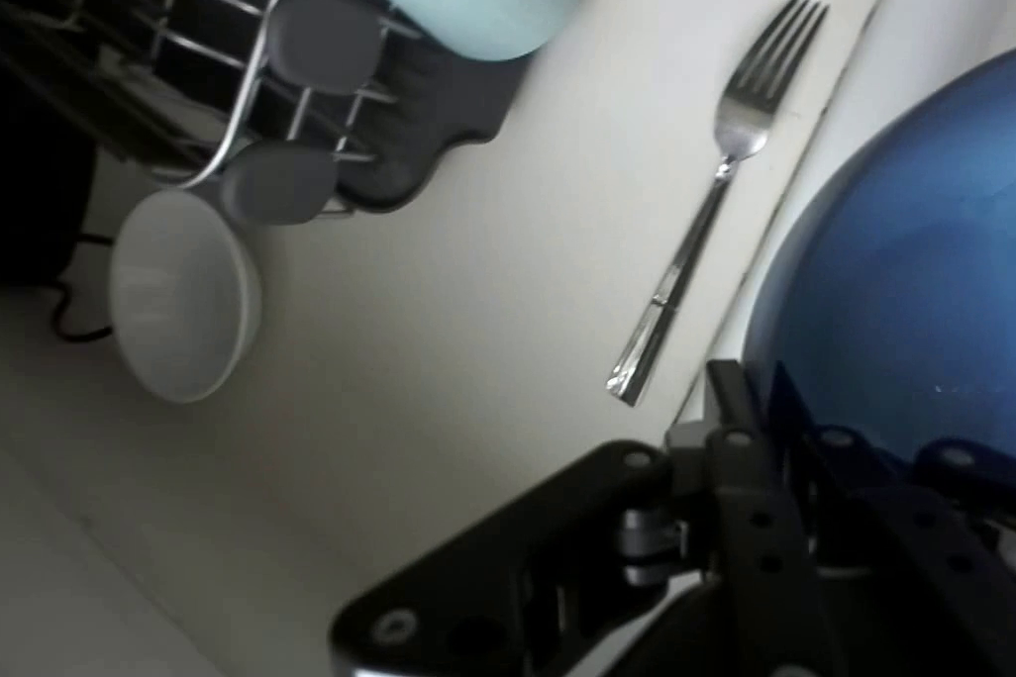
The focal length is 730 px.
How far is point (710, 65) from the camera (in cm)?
33.2
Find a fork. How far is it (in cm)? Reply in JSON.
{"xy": [758, 84], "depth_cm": 31.7}
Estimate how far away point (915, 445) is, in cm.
18.1
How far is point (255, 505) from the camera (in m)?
0.47
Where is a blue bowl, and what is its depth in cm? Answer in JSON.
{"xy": [1000, 307], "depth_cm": 17.9}
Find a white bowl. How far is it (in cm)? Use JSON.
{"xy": [186, 294], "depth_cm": 48.9}
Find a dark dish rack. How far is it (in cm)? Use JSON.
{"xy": [124, 37], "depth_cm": 43.9}
